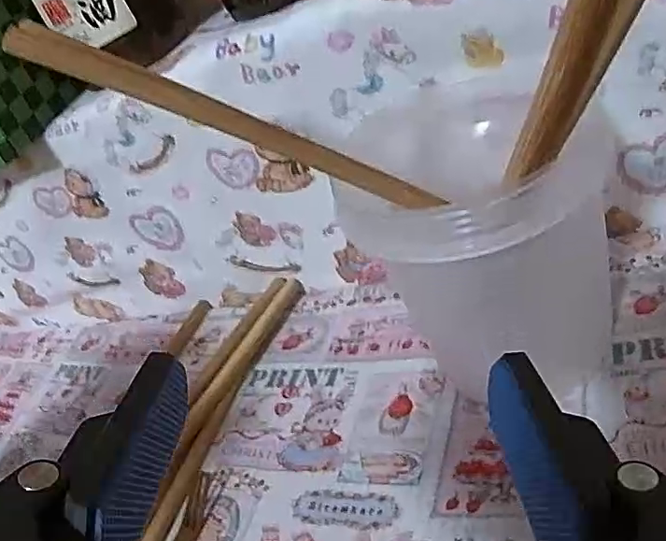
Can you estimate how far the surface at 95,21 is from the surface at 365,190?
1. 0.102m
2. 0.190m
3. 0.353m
2. 0.190m
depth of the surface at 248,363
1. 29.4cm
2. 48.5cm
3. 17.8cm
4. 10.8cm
1. 29.4cm
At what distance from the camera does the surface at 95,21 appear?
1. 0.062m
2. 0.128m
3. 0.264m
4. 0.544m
3. 0.264m
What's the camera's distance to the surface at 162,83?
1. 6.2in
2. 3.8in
1. 6.2in
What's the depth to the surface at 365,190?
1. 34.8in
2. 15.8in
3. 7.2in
3. 7.2in
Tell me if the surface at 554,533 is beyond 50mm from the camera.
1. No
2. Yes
2. Yes
